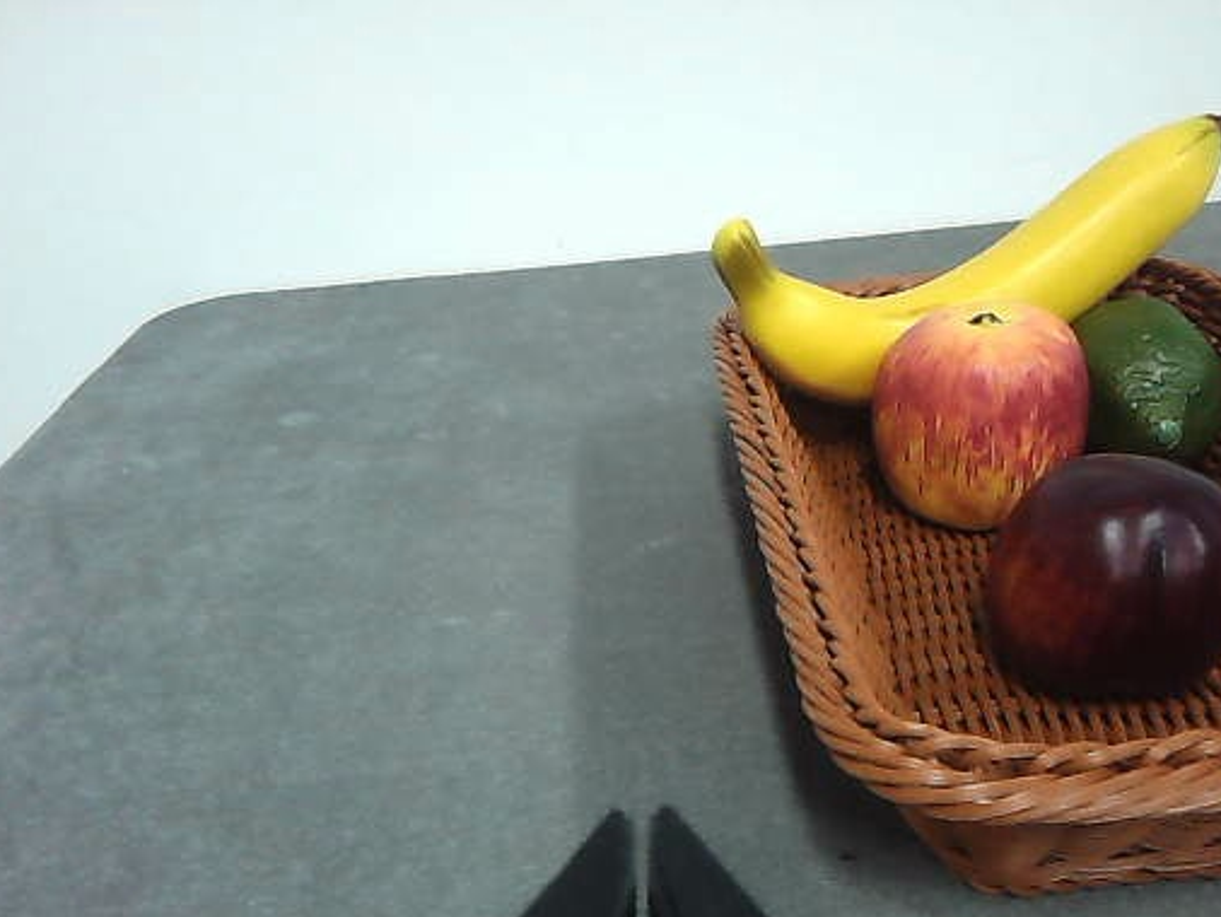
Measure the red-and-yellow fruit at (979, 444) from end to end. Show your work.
Actual span ≈ 7.3 cm
Opposite edges: (979, 305), (979, 529)
Apparent span = 529 − 305 = 224 px
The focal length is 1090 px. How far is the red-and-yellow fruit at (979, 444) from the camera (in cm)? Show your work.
Depth = focal length × actual span / apparent span = 1090 × 7.3 / 224 = 35.5 cm
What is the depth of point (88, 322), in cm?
71.3
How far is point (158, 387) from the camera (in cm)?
58.5
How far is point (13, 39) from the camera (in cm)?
62.4
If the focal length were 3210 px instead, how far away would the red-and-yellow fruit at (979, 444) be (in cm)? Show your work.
Depth = focal length × actual span / apparent span = 3210 × 7.3 / 224 = 104.6 cm
